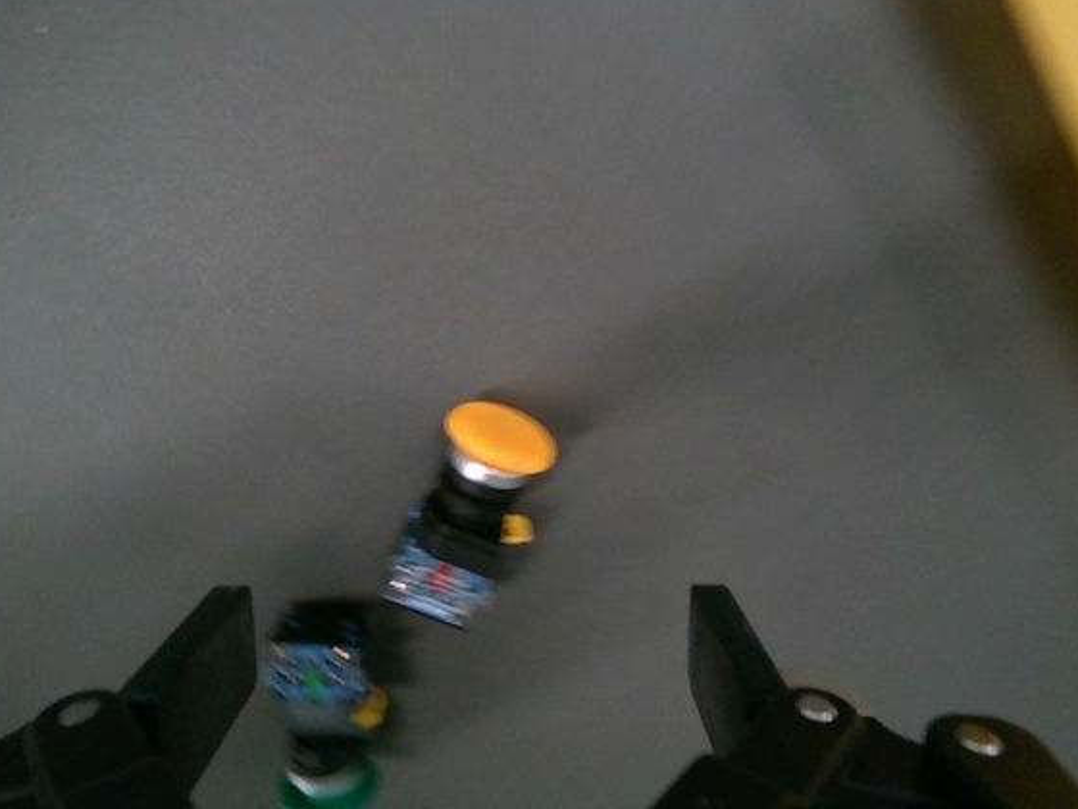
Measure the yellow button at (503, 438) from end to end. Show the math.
Actual size ≈ 4.0 cm
Opposite edges: (445, 419), (555, 456)
Size in the image = √((555 − 445)² + (456 − 419)²) = 116 px
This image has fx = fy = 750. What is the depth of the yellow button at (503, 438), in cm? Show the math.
Depth = focal length × actual size ÷ size in the image = 750 × 4.0 ÷ 116 = 25.9 cm
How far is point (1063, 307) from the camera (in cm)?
25.7
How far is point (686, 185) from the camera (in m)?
0.251
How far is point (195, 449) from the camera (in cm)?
28.2
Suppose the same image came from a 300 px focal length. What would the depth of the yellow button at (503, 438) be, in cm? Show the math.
Depth = focal length × actual size ÷ size in the image = 300 × 4.0 ÷ 116 = 10.3 cm
